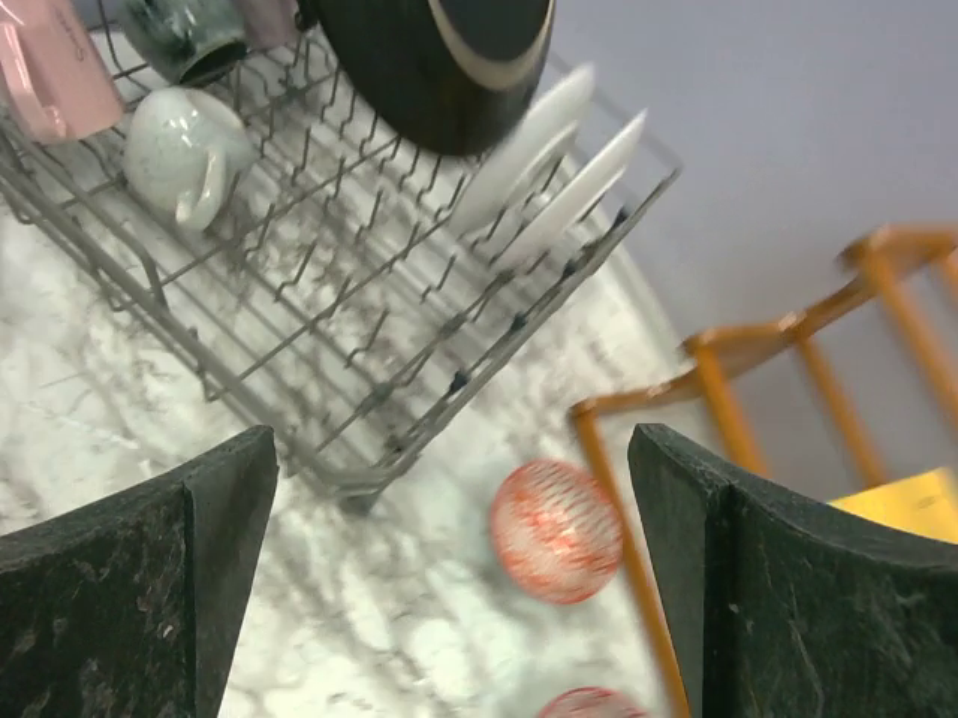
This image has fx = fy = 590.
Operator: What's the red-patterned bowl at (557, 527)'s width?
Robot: About 11.0 cm across.
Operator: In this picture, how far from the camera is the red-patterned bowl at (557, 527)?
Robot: 53.8 cm.
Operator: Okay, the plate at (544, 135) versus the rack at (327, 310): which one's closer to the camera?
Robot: the plate
